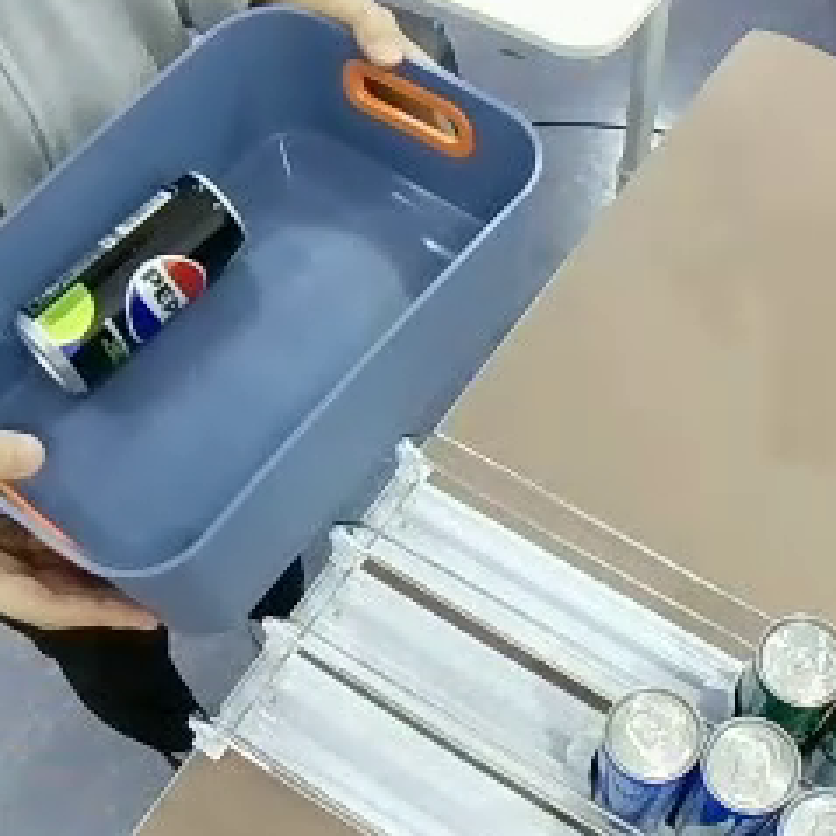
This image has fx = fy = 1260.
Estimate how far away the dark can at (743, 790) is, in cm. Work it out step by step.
Real size ≈ 4.6 cm
Opposite edges: (698, 770), (781, 807)
Apparent size = √((781 - 698)² + (807 - 770)²) = 91 px
Distance from the camera = focal length × real size / apparent size = 1260 × 4.6 / 91 = 63.7 cm
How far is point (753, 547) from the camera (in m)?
0.836
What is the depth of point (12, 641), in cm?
173.3
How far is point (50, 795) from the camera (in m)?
1.640
